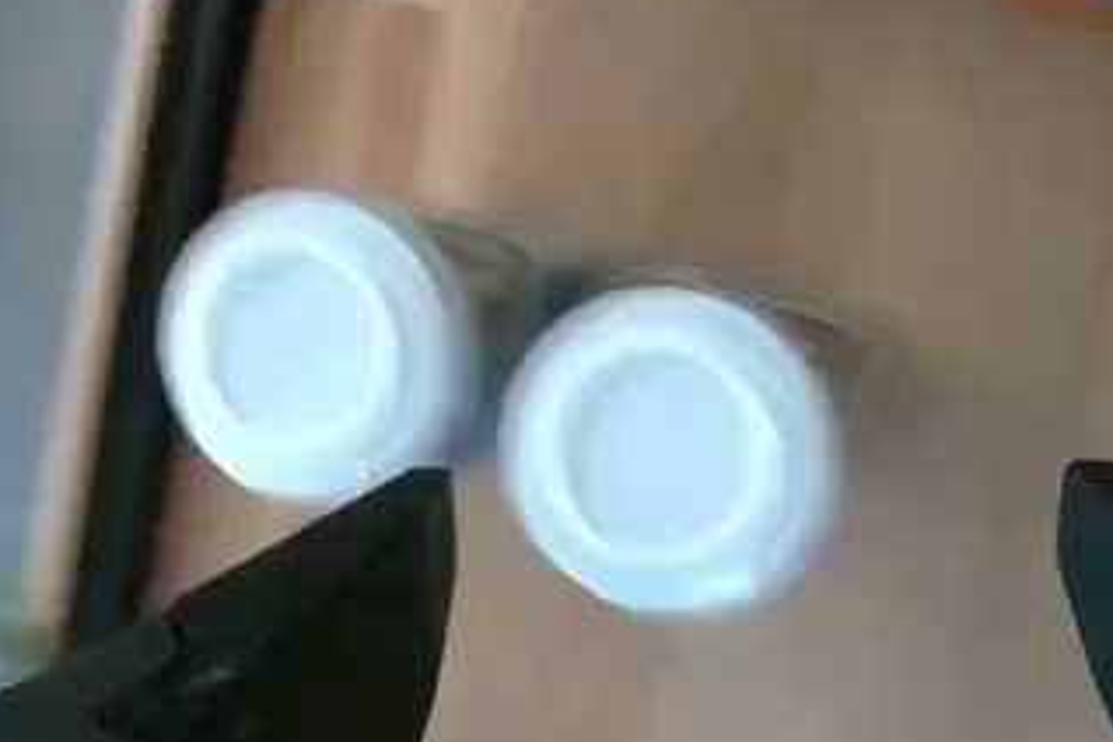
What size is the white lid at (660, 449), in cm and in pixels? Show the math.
Real size ≈ 4.5 cm
Opposite edges: (502, 449), (838, 449)
Size in pixels = 838 − 502 = 336 px
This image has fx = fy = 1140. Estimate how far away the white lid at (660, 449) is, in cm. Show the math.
Depth = focal length × real size / size in pixels = 1140 × 4.5 / 336 = 15.3 cm
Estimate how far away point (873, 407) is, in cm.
25.3
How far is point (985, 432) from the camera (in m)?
0.25
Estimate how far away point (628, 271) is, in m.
0.26
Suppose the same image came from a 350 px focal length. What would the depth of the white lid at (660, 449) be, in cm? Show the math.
Depth = focal length × real size / size in pixels = 350 × 4.5 / 336 = 4.7 cm
